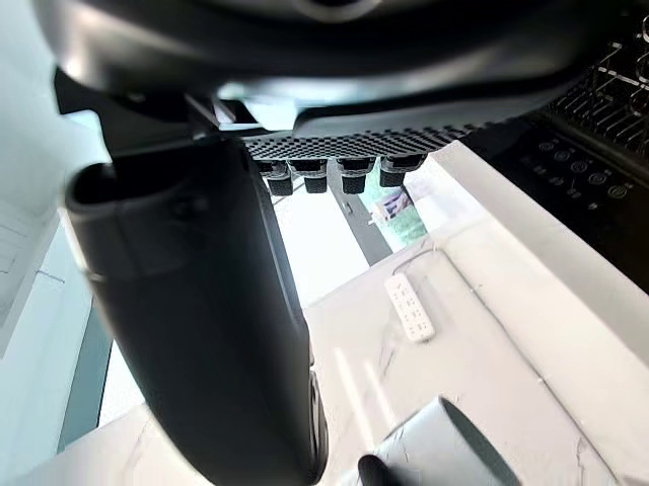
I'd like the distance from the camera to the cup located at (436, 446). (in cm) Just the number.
18.5
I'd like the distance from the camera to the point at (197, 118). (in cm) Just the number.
5.0
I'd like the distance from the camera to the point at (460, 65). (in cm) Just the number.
4.5
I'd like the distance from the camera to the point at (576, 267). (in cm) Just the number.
27.7
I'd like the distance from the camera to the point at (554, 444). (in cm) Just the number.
61.1
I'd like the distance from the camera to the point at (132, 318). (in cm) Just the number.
4.8
